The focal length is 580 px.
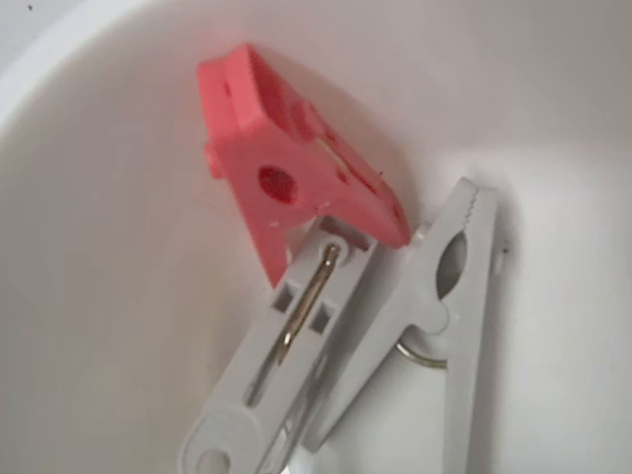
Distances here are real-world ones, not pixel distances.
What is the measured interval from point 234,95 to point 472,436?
0.236 ft

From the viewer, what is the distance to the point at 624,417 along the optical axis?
0.341 ft

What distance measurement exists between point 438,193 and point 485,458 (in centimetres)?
4.6

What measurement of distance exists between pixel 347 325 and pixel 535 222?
0.040 metres

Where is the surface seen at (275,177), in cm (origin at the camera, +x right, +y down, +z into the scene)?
(-0.6, -0.9, 8.8)

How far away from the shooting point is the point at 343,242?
0.105 m

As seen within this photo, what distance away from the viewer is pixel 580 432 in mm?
105

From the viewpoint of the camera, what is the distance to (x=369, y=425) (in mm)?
112

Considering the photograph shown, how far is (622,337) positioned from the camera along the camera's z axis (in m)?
0.105

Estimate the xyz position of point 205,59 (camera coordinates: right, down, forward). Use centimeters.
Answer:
(-1.6, -2.4, 8.2)

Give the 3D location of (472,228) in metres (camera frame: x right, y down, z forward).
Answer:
(0.028, -0.002, 0.105)

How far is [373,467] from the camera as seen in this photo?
0.364 feet

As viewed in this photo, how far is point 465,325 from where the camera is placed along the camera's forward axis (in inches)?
4.09

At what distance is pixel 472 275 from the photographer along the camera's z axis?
0.104 meters

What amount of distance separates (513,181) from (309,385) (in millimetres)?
52

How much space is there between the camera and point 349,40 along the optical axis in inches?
3.23
